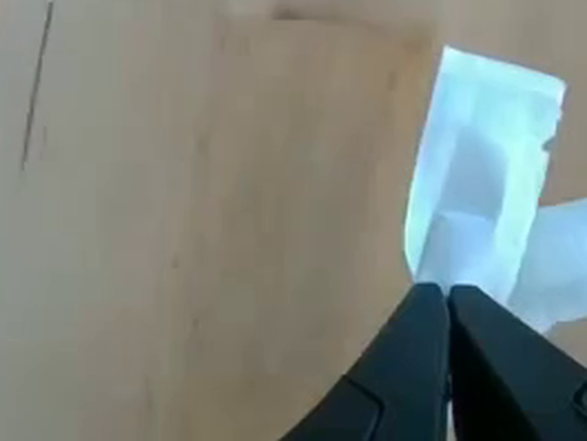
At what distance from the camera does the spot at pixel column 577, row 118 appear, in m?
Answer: From the viewpoint of this photo, the spot at pixel column 577, row 118 is 0.137 m away.
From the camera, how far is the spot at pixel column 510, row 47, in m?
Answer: From the lens, the spot at pixel column 510, row 47 is about 0.141 m away.
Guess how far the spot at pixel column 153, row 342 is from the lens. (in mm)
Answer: Looking through the camera, the spot at pixel column 153, row 342 is about 135 mm away.
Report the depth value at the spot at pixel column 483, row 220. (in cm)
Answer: The distance between the lens and the spot at pixel column 483, row 220 is 11.1 cm.
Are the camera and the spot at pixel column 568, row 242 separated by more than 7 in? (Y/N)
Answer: N.
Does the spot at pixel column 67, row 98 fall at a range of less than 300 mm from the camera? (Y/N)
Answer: Y.
